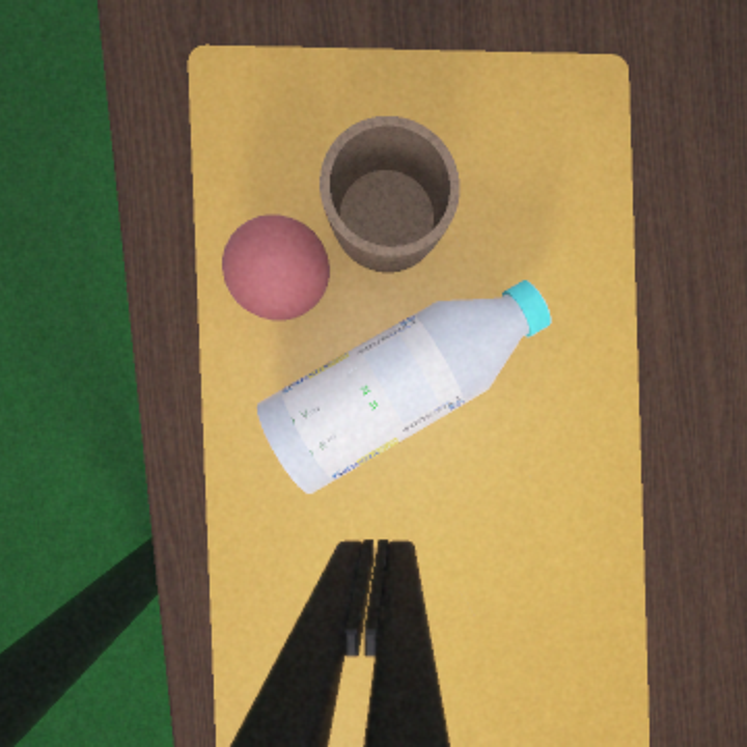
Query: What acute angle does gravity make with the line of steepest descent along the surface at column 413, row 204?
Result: 90 degrees
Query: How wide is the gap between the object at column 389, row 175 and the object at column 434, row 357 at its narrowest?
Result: 2.6 cm
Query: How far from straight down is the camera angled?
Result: 1 degree
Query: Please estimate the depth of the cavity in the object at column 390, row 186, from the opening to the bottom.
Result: 5.4 cm
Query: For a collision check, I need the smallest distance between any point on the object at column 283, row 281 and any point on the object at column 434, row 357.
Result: 3.0 cm
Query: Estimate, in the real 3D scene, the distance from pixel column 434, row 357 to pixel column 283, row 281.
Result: 8.5 cm
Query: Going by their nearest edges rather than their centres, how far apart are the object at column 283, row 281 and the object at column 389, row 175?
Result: 0.8 cm
